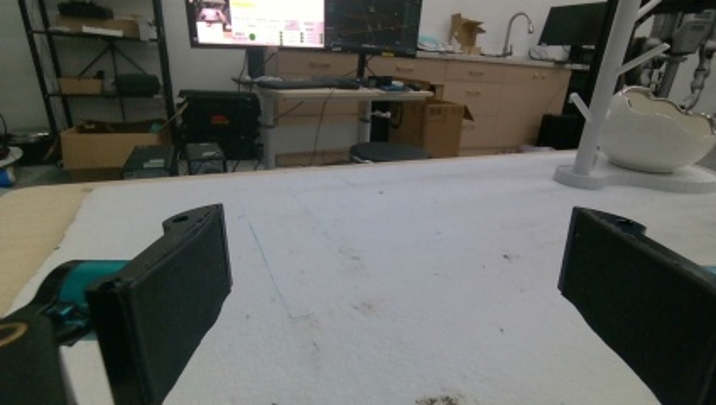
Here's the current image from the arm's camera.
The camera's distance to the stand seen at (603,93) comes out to 43.2 cm.
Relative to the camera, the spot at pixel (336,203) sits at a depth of 38.1 cm.
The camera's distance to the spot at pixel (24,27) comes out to 245.1 cm.
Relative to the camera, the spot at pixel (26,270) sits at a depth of 23.2 cm.
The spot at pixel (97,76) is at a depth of 285.1 cm.
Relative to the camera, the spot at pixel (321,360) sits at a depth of 17.7 cm.
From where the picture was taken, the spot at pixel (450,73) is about 253.6 cm away.
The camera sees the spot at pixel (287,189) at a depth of 41.4 cm.
